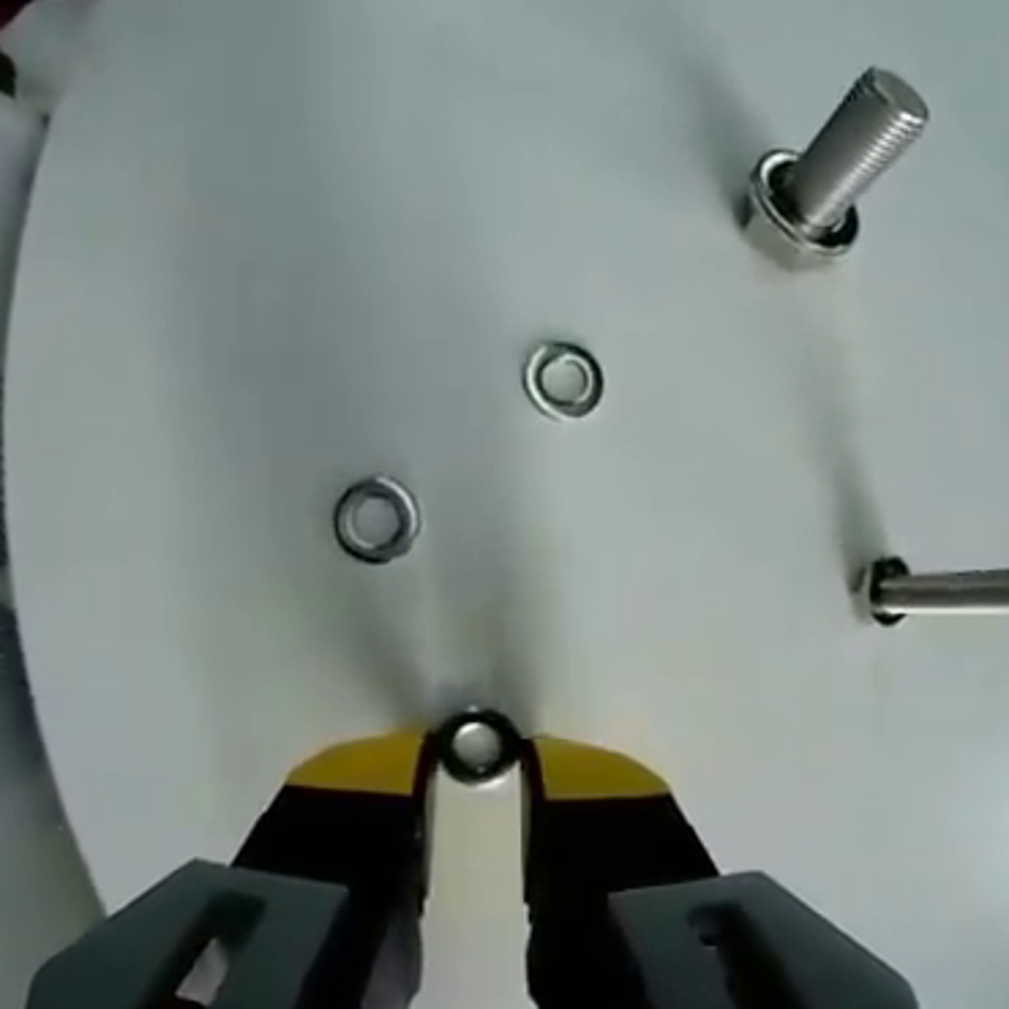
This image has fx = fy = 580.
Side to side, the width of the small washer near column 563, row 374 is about 19 mm.
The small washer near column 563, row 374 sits 131 mm from the camera.
